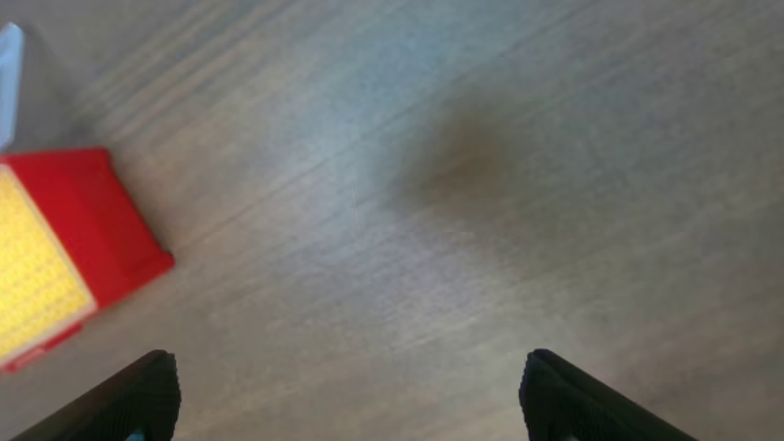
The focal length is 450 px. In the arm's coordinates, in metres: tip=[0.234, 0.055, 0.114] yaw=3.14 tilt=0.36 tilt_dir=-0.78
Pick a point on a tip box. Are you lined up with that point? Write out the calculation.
Tip box: pixel (18, 265)
Going straight down, the gripper lands at: (420, 227)
Offset right in the image ≈ -0.186 m
Offset up in the image ≈ -0.021 m
Image right, in the arm's axes = (cos(yaw), sin(yaw)) = (cos(3.14), sin(3.14)) = (-1.000, 0.002)
Image up, in the arm's axes = (-sin(yaw), cos(yaw)) = (-0.002, -1.000)
Move = offset right * image right + offset up * image up = -0.186 * (-1.000, 0.002) + (-0.021) * (-0.002, -1.000) = (0.186, 0.021) m
Goal = tip + move = (0.234, 0.055) + (0.186, 0.021) = (0.420, 0.076) m
Distance to move = sqrt(0.186^2 + 0.021^2) = 0.187 m
Lined up (within 0.02 m)? 0.187 >= 0.02, so no
